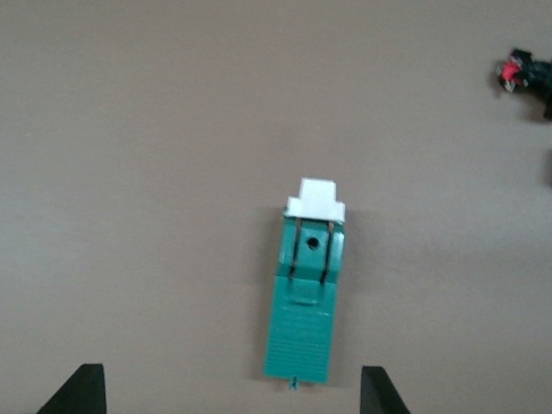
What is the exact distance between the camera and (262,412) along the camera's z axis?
12.11 inches

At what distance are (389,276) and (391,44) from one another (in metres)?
0.20

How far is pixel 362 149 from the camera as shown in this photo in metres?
0.36

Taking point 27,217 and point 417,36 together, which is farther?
point 417,36

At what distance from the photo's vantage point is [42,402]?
0.30m

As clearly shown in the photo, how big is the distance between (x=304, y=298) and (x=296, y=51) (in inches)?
8.36

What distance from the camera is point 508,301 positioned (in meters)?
0.34

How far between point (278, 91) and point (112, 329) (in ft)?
0.76

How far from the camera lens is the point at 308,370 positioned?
0.948 ft

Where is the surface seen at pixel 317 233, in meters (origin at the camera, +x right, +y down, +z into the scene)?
(0.027, 0.018, 0.293)

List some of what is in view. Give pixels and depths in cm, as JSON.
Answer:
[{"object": "load switch", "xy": [308, 301], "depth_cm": 29.7}]

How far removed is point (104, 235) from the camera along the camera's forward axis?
33.5 cm

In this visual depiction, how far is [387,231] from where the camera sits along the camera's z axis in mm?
345

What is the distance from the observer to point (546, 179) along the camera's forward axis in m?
0.36

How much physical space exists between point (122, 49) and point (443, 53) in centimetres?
27.6

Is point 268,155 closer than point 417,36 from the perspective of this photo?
Yes

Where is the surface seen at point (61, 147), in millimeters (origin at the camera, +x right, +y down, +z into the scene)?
(-175, -48, 352)
